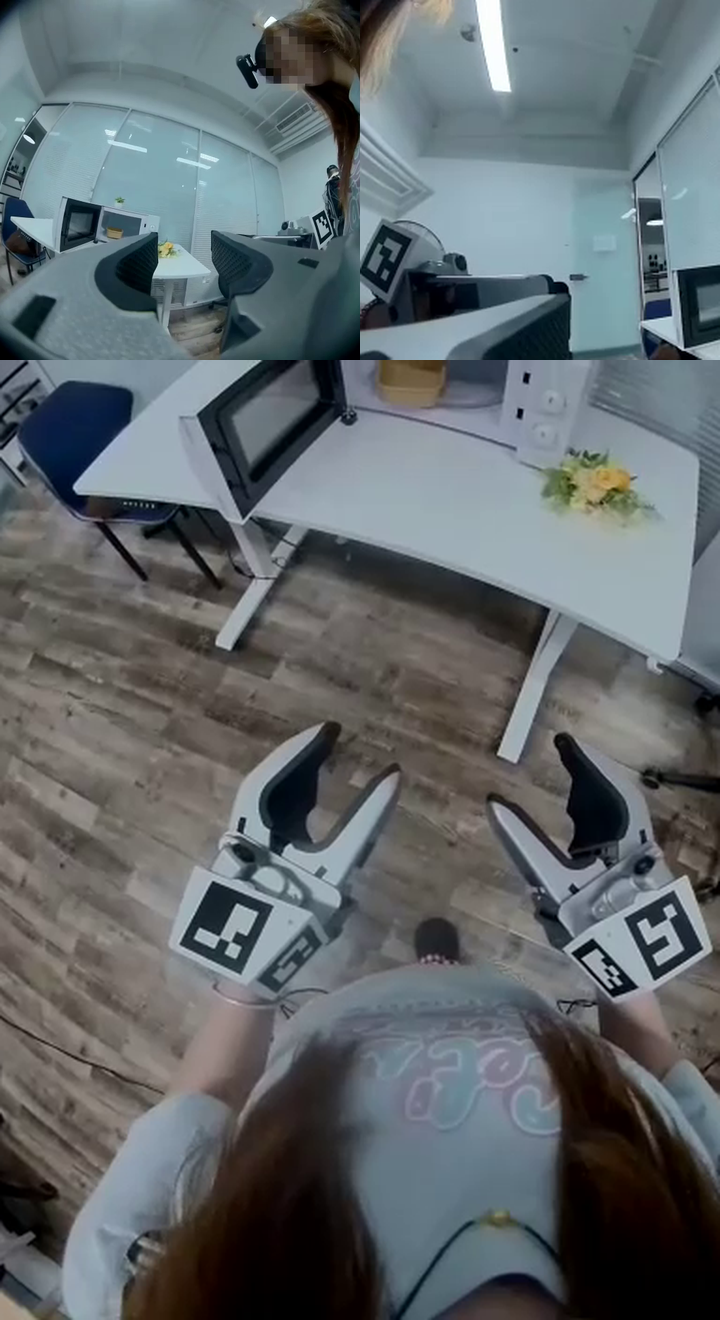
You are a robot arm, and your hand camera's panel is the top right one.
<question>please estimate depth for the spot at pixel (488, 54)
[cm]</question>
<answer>Depth: 200.0 centimeters.</answer>
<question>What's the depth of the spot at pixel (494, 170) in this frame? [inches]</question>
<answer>Around 128.4 inches.</answer>
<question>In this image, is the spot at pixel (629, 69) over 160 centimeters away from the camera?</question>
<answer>yes</answer>
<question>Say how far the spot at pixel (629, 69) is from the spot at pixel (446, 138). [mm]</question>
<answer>The distance is about 2724 millimeters.</answer>
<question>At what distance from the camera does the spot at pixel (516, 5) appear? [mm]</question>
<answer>The depth is 2039 millimeters.</answer>
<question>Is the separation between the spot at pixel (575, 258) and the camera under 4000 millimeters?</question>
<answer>yes</answer>
